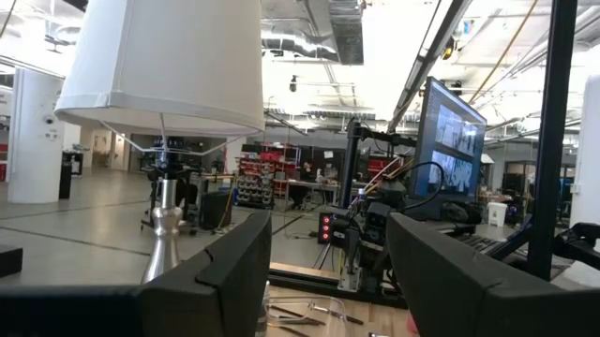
- distance from camera to the surface at column 17, row 111 (centimeters): 422
- depth gap the surface at column 121, row 259 vs the surface at column 484, row 241 (centimeters): 176
- sensor-to-surface at column 60, row 260 distance (centimeters): 279
- range to the surface at column 336, row 159 (centimeters): 549
- distance camera to the surface at column 384, row 61 (centimeters): 414
- the surface at column 39, row 26 observed depth (centimeters): 262
- real distance the surface at column 336, row 159 to the surface at column 17, row 111 (centimeters): 483
- the surface at column 121, row 259 → the surface at column 39, row 26 length (centimeters): 222
